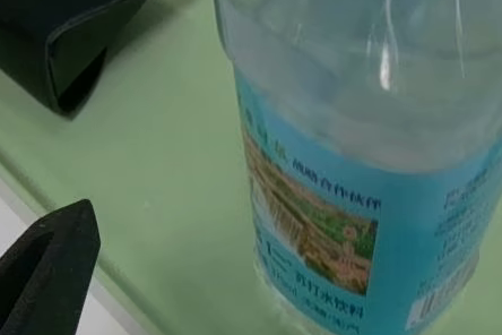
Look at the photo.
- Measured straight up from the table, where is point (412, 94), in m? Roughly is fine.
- 0.12 metres
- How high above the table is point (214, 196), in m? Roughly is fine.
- 0.00 metres
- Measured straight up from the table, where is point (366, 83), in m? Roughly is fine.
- 0.12 metres
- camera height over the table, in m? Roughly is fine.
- 0.21 metres
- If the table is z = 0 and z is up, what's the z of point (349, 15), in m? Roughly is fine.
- 0.13 metres
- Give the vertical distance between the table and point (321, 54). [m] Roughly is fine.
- 0.13 metres
